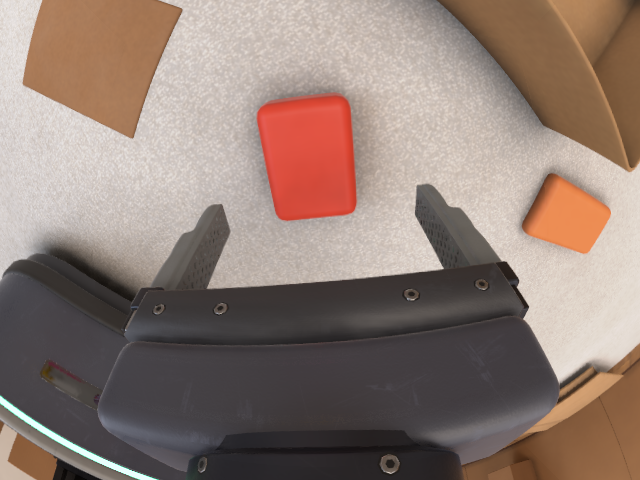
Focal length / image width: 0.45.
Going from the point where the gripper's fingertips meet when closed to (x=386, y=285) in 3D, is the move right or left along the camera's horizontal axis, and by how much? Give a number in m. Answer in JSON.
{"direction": "right", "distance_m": 0.018}

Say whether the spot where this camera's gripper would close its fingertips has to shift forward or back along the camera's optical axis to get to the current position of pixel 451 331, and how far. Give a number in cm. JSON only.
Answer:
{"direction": "back", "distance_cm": 10.4}

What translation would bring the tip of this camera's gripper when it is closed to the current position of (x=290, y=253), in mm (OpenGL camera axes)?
(-31, -32, -140)

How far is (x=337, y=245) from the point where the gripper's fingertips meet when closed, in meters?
0.138

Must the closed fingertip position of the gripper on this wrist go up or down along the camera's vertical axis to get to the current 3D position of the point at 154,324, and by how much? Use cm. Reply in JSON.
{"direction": "down", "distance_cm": 4.2}

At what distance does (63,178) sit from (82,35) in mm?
166

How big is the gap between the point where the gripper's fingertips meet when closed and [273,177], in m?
0.071

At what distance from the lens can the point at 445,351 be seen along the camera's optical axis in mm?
54

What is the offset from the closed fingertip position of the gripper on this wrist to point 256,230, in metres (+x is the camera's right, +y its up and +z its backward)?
(-0.064, -0.009, -0.123)

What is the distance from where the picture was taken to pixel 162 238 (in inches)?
11.41

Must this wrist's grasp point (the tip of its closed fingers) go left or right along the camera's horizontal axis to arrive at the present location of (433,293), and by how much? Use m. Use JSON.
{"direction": "right", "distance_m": 0.029}

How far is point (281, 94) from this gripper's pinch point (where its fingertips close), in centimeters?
11.5

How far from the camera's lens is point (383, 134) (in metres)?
0.231

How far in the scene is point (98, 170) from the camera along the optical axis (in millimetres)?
239

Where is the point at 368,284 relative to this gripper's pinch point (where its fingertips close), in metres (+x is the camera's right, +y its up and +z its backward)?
(0.013, -0.030, 0.087)

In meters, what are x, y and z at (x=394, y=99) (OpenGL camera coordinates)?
(0.061, 0.116, -0.214)

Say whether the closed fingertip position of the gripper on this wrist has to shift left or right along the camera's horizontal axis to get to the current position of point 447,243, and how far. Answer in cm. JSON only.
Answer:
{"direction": "right", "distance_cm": 5.5}

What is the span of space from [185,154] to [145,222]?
99 mm

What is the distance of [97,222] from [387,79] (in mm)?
347

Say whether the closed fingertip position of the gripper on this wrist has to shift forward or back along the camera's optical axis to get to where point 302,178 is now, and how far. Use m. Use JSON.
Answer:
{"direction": "forward", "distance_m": 0.054}
